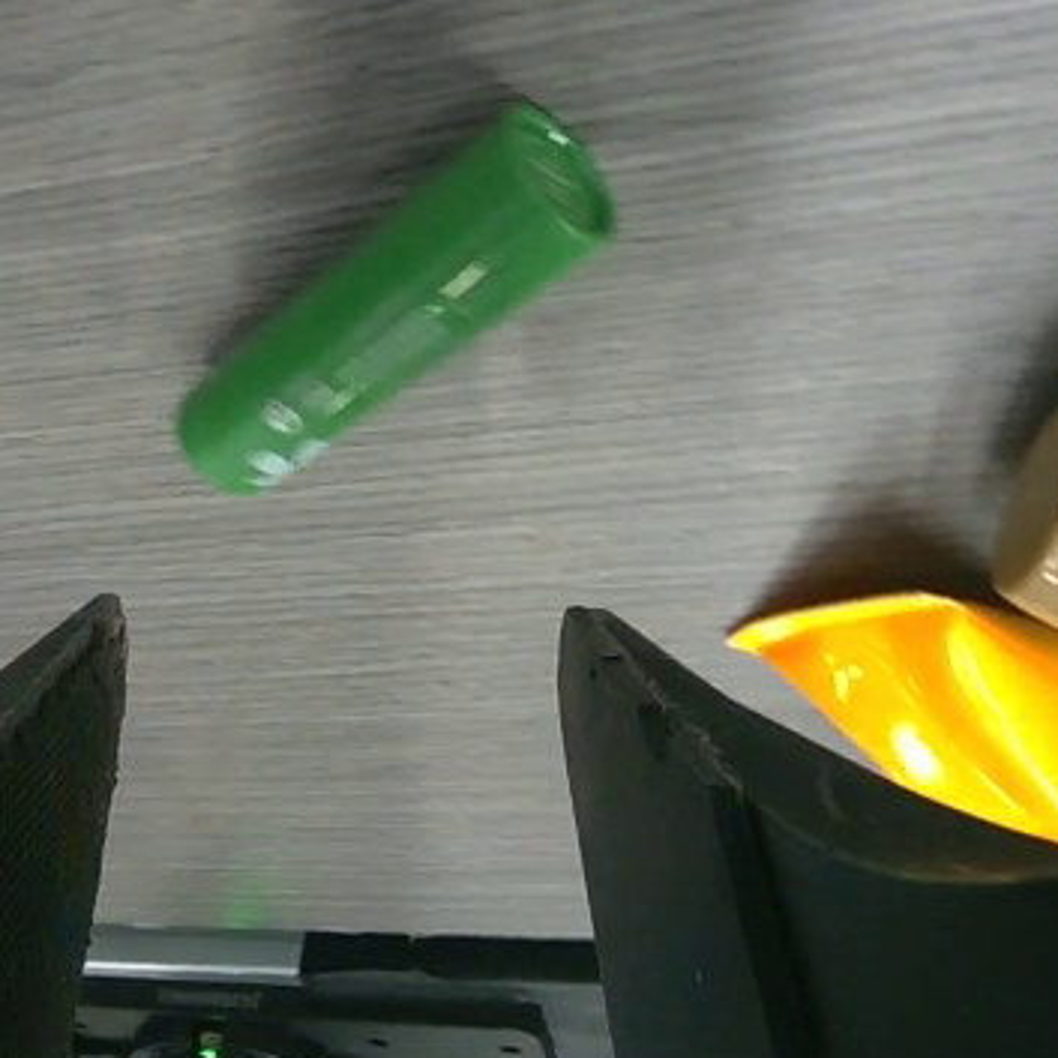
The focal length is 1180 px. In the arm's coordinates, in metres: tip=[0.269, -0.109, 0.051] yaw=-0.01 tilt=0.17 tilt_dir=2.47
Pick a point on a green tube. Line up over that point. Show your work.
Green tube: pixel (514, 211)
Going straight down, the gripper lands at: (392, 417)
Error right in the image: about 0.015 m
Error up in the image: about 0.047 m
Image right, in the arm's axes = (cos(yaw), sin(yaw)) = (cos(-0.01), sin(-0.01)) = (1.000, -0.010)
Image up, in the arm's axes = (-sin(yaw), cos(yaw)) = (0.010, 1.000)
Move = error right * image right + error up * image up = 0.015 * (1.000, -0.010) + 0.047 * (0.010, 1.000) = (0.015, 0.047) m
Target = tip + move = (0.269, -0.109) + (0.015, 0.047) = (0.284, -0.062) m
Distance to move = sqrt(0.015^2 + 0.047^2) = 0.049 m
Already lined up (within 0.02 m)? 0.049 >= 0.02, so no
